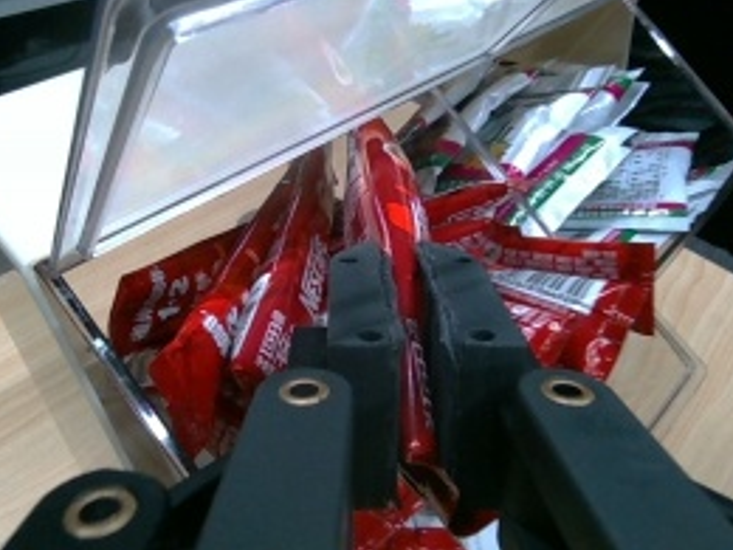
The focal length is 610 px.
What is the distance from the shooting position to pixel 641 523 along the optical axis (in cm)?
5.4

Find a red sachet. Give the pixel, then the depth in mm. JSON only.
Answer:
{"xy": [382, 224], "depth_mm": 125}

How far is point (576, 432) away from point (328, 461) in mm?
26

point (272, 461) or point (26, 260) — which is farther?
point (26, 260)

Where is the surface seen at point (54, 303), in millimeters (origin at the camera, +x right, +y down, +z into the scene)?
(-63, 6, 120)

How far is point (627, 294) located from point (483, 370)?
0.309ft

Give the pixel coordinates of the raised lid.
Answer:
[305,60]

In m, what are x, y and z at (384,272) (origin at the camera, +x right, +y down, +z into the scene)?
(0.003, 0.000, 0.098)

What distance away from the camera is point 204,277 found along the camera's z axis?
0.157 meters

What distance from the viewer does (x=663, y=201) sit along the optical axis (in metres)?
0.225

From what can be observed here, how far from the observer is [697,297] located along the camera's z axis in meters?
0.487

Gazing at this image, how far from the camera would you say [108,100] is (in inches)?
2.59

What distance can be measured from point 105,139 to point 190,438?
0.074 meters

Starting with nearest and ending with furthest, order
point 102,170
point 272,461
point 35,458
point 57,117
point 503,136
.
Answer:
1. point 272,461
2. point 102,170
3. point 57,117
4. point 503,136
5. point 35,458

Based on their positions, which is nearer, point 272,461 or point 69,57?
point 272,461

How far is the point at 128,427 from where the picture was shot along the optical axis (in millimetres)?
139

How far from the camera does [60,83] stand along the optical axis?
15.8 centimetres

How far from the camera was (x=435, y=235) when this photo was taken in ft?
0.564

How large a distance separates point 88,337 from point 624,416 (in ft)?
0.331
